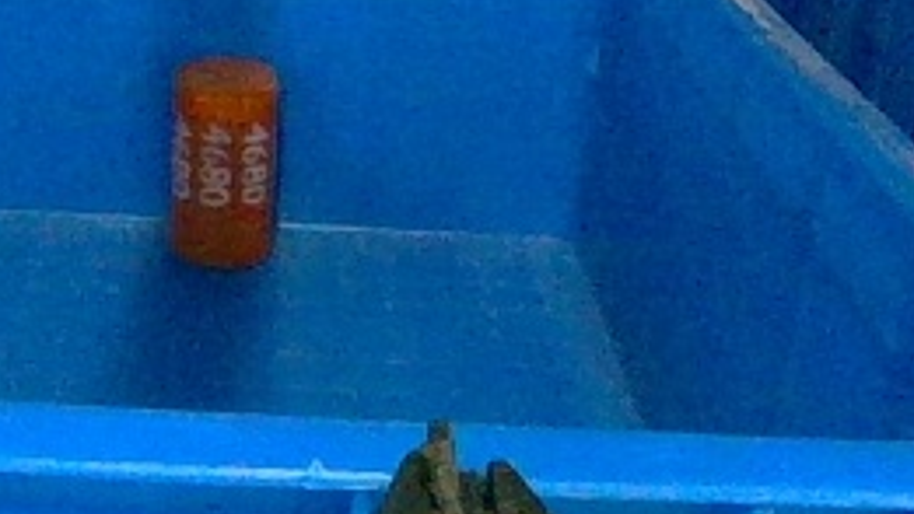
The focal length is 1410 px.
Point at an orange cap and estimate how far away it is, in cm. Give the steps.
Pixel: (225, 96)
Endpoints: (225, 57), (225, 267)
Apparent size = 267 - 57 = 210 px
Actual size ≈ 8.7 cm
Depth = focal length · actual size / apparent size = 1410 · 8.7 / 210 = 58.4 cm
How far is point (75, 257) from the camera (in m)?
0.591
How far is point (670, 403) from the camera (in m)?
0.456
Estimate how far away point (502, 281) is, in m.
0.585
